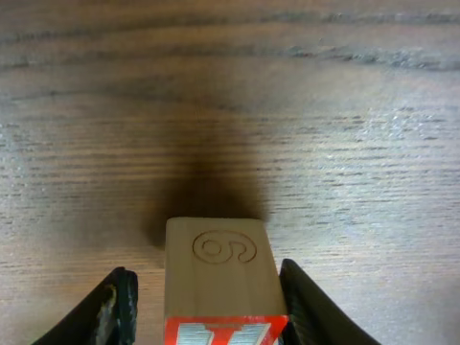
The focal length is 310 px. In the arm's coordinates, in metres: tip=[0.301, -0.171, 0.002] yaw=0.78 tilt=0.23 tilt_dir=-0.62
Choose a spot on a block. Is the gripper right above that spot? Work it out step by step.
Block: at (224, 307)
Where the gripper would land: (192, 249)
Offset right in the image: about 0.006 m
Offset up in the image: about 0.018 m (measured in the arm's xy plane; from this camera angle, the point appears below the landing spot)
Image right, in the arm's axes = (cos(yaw), sin(yaw)) = (cos(0.78), sin(0.78)) = (0.711, 0.703)
Image up, in the arm's axes = (-sin(yaw), cos(yaw)) = (-0.703, 0.711)
Move = offset right * image right + offset up * image up = 0.006 * (0.711, 0.703) + 0.018 * (-0.703, 0.711) = (-0.008, 0.017) m
Goal = tip + move = (0.301, -0.171) + (-0.008, 0.017) = (0.293, -0.154) m
Distance to move = sqrt((-0.008)^2 + 0.017^2) = 0.019 m
Lined up (within 0.02 m)? 0.019 < 0.02, so yes
